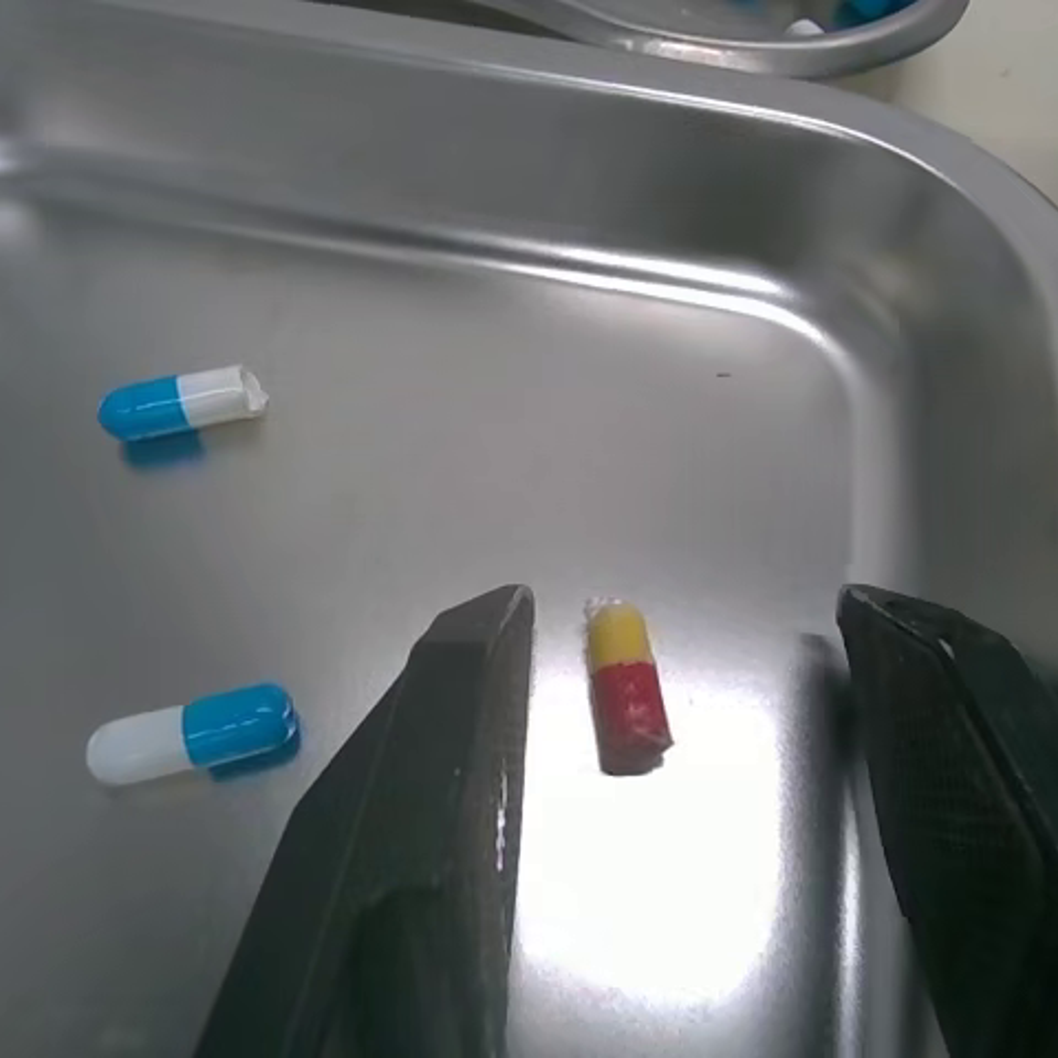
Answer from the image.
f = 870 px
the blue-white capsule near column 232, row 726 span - 22 mm
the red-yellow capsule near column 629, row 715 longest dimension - 21 mm
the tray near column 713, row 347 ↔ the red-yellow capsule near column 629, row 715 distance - 63 mm
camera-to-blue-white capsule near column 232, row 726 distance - 95 mm
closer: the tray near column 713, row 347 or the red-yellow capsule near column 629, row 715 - the red-yellow capsule
